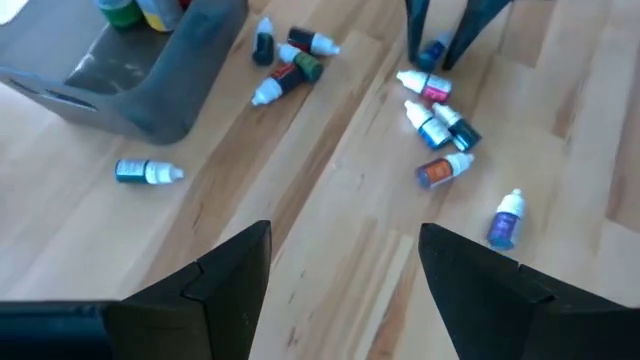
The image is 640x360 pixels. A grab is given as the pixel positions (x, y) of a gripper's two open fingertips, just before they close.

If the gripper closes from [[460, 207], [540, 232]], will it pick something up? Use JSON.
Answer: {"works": true}

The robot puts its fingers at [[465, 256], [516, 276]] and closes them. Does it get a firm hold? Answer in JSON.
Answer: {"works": false, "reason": "misses"}

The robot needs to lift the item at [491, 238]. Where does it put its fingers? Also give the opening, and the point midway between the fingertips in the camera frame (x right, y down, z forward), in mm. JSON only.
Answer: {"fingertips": [[476, 209], [525, 228]], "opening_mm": 40, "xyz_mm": [141, 29, 254]}

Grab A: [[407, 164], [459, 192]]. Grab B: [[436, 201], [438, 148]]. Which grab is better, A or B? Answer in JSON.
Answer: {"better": "A", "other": "blocked"}

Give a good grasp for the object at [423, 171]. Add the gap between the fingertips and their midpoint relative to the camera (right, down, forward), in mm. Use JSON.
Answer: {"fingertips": [[400, 182], [485, 171]], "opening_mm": 74, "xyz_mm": [99, -5, 264]}

